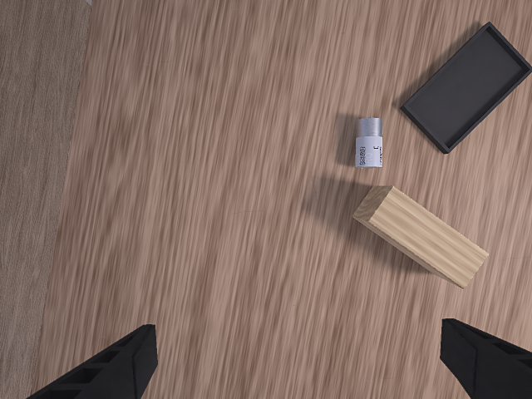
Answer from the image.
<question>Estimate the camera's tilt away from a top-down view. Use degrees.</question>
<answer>2°</answer>
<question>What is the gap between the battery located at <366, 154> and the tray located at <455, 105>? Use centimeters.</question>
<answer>3.6 centimetres</answer>
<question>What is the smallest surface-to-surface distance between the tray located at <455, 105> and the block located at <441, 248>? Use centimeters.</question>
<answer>9.0 centimetres</answer>
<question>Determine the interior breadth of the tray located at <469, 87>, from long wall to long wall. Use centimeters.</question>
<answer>7.8 centimetres</answer>
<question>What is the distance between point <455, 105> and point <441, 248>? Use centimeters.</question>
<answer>19.8 centimetres</answer>
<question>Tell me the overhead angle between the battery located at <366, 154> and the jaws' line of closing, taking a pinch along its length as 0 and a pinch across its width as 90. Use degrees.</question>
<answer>88°</answer>
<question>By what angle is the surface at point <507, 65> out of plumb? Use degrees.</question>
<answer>90°</answer>
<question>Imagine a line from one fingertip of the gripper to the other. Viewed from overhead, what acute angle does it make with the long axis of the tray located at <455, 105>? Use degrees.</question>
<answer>44°</answer>
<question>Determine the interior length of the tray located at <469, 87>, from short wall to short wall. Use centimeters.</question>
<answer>14.7 centimetres</answer>
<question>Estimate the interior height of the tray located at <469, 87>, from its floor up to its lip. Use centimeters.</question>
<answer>0.9 centimetres</answer>
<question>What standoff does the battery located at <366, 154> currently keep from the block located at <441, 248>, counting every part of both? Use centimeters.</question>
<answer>2.4 centimetres</answer>
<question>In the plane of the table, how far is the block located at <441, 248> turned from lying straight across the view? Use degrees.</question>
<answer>35°</answer>
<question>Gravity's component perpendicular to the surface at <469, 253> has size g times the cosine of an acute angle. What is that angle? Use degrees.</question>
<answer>0°</answer>
